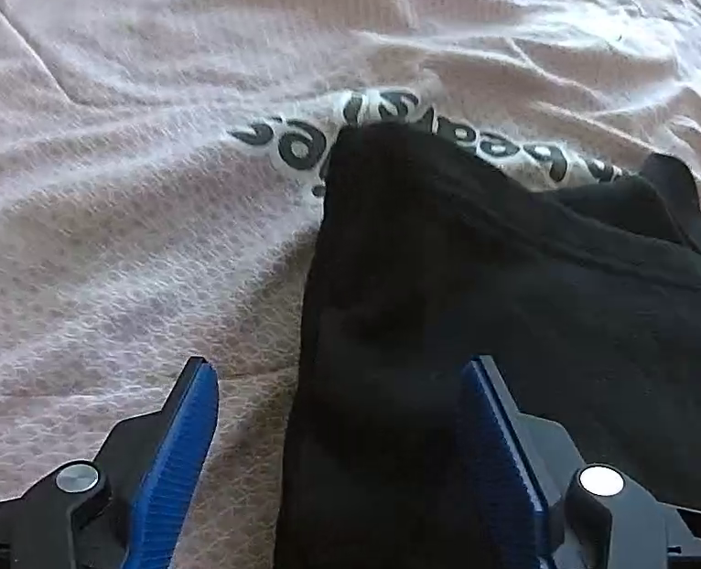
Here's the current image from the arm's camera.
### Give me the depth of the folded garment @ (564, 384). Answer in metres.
~0.142m

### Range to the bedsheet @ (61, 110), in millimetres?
~177mm

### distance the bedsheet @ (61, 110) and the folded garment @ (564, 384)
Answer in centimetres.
~18.7cm

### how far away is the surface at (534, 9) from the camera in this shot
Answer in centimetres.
~28.3cm

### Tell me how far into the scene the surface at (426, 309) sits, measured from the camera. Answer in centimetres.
~13.9cm

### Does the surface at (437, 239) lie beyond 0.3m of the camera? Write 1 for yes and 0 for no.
0

